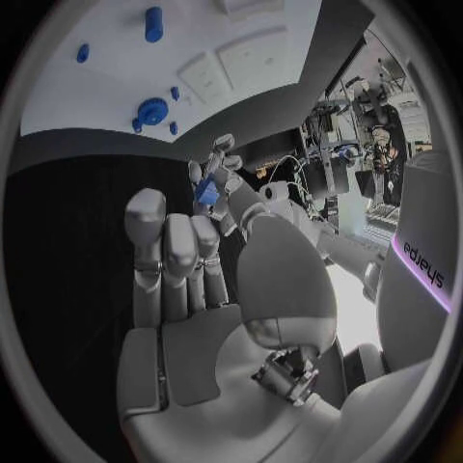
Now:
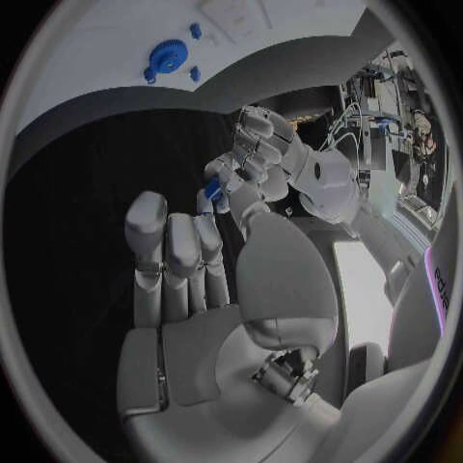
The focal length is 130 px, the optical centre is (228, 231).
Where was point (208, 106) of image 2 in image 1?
[185, 156]
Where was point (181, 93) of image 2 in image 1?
[162, 143]
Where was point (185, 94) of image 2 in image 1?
[166, 144]
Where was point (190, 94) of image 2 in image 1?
[169, 144]
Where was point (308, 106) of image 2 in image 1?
[273, 152]
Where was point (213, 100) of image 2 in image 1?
[189, 151]
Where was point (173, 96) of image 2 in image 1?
[155, 146]
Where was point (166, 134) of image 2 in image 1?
[146, 181]
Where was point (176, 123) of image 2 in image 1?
[155, 172]
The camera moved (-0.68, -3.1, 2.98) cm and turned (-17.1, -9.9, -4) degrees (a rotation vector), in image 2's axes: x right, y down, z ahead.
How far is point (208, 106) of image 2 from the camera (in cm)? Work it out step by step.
Same point in image 1: (185, 156)
Lens distortion: too large to triangulate
Depth by eye ≈ 41.1 cm
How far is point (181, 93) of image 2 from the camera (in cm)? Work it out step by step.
Same point in image 1: (162, 143)
Lens distortion: too large to triangulate
Depth by eye ≈ 25.0 cm
